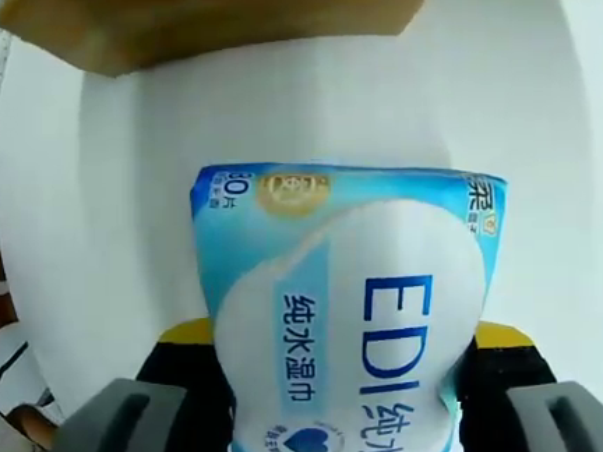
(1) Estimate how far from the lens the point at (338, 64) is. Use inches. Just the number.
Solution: 4.6
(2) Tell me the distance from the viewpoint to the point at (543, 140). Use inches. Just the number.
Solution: 4.4
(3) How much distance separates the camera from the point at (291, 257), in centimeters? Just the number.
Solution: 7.0
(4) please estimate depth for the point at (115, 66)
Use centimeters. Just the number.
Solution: 11.1
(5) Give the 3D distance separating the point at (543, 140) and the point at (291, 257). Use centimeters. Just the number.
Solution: 14.5
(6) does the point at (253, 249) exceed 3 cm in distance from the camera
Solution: Yes.
